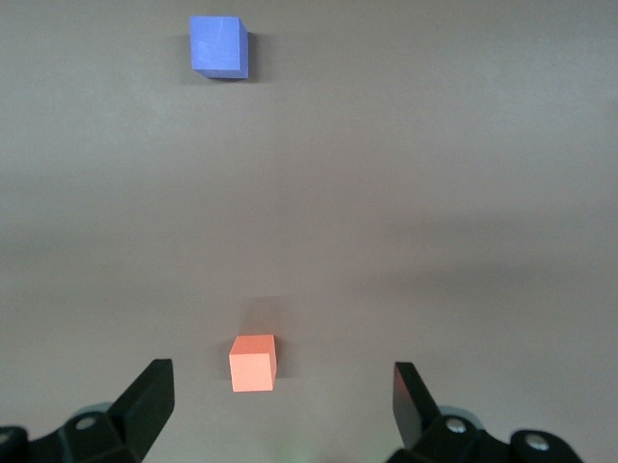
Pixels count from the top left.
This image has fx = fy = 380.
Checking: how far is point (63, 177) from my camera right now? Approx. 548 millimeters
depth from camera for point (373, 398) Approx. 629 millimeters
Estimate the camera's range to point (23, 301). Approx. 592 millimeters
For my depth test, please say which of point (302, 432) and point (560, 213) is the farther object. Point (302, 432)
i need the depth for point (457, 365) Approx. 614 millimeters
